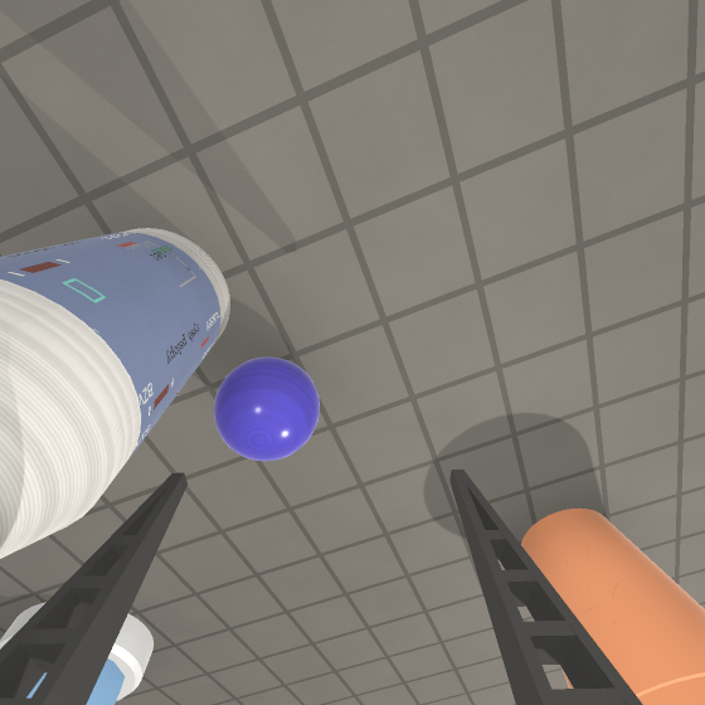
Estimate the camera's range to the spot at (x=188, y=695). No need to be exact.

around 0.28 m

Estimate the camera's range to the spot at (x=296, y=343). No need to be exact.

around 0.16 m

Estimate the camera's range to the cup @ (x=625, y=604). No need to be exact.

around 0.16 m

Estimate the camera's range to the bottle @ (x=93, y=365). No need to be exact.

around 0.07 m

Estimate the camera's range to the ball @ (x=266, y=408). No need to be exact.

around 0.13 m

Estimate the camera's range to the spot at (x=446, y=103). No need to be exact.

around 0.12 m

